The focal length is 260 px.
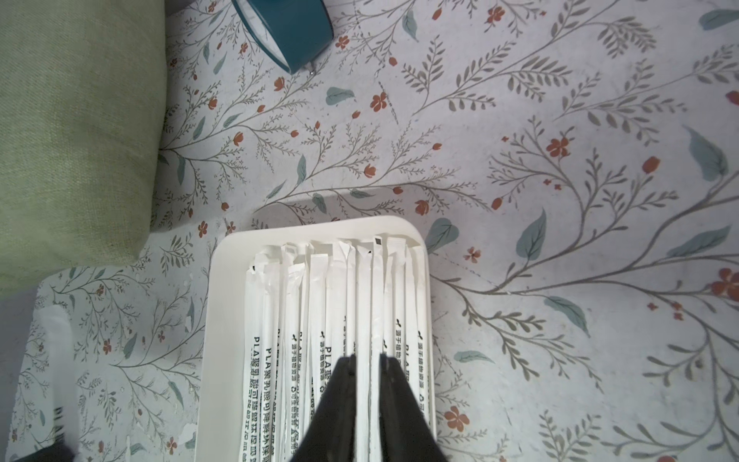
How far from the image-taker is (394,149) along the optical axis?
22.1 cm

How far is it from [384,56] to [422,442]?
0.264 m

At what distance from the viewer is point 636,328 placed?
14.6cm

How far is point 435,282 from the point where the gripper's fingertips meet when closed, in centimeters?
10.9

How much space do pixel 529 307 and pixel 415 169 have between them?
4.78 inches

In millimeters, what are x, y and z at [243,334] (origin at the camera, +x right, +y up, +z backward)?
(-116, -95, -244)

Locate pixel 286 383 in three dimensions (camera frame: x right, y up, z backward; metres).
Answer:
(-0.066, -0.122, -0.216)

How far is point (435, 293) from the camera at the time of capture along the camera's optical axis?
19.0cm

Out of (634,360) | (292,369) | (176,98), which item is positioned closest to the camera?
(634,360)

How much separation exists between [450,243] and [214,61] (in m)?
0.369

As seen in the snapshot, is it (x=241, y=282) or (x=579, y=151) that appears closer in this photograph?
(x=579, y=151)

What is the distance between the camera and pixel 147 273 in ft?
1.073

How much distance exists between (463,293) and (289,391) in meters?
0.160

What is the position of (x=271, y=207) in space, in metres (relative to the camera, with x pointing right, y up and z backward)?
(-0.097, 0.018, -0.265)

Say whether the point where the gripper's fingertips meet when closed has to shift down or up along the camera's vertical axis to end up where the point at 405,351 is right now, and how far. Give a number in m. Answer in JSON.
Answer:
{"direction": "down", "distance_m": 0.034}

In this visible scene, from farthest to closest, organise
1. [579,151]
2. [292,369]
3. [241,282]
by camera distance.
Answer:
[241,282] > [292,369] > [579,151]

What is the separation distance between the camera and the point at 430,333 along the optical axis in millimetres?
184

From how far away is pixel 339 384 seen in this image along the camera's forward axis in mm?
77

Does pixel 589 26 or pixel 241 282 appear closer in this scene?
pixel 589 26

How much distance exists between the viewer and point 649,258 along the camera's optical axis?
14.8cm

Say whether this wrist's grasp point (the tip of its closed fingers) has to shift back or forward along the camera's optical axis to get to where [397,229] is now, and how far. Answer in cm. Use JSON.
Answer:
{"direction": "forward", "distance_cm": 9.5}

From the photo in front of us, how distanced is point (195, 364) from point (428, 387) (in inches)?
9.63

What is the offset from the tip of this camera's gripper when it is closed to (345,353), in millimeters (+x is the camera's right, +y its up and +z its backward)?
(-17, -44, -111)

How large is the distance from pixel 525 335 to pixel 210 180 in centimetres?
34.1

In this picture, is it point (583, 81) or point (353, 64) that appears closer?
point (583, 81)

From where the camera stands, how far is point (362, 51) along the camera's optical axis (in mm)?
250

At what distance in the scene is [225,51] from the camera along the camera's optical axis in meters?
0.335
